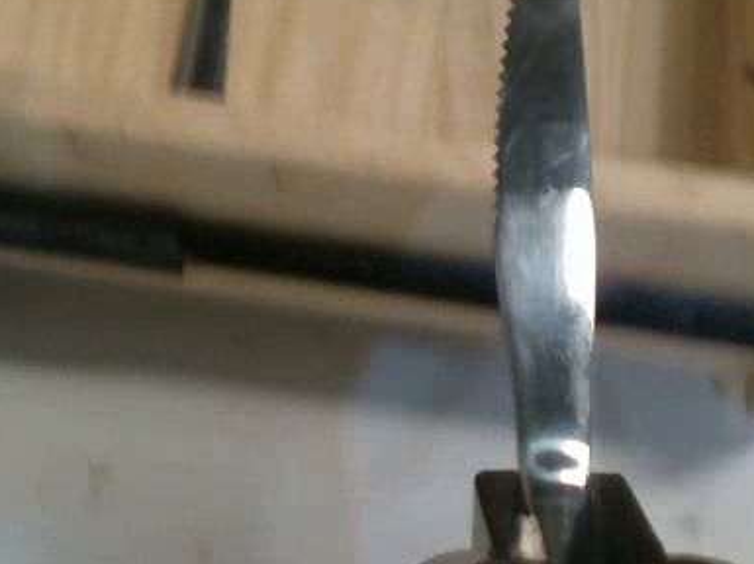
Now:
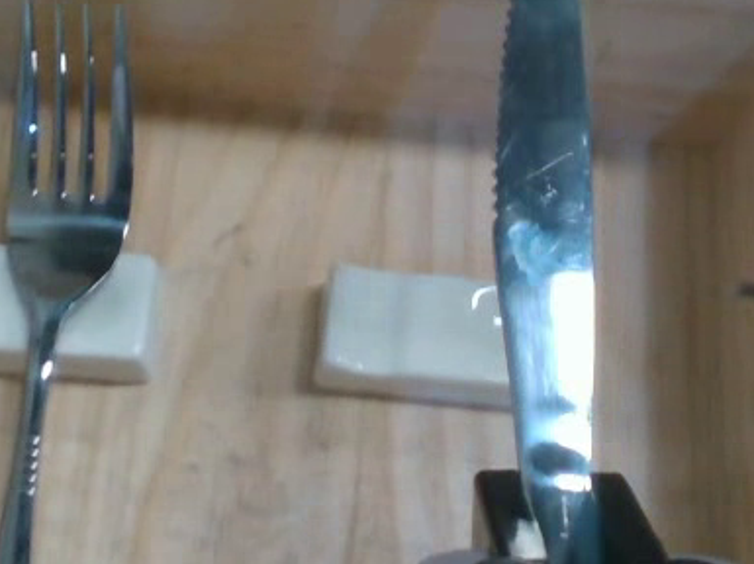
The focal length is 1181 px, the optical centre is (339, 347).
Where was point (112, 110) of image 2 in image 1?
out of view
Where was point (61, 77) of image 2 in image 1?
out of view
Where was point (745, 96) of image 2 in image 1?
out of view
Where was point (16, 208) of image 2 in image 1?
out of view
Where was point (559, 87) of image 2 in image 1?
moved
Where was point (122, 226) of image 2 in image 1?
out of view
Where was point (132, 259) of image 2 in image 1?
out of view
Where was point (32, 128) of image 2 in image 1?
out of view
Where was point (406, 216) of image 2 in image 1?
out of view
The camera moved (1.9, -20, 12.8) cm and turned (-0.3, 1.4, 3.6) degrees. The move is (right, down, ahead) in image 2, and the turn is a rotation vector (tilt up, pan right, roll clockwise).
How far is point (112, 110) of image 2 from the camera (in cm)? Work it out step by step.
Match in image 1: out of view, so can't triangulate
Estimated depth ≈ 32.8 cm
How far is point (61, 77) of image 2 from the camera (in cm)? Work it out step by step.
Match in image 1: out of view, so can't triangulate
Estimated depth ≈ 32.7 cm
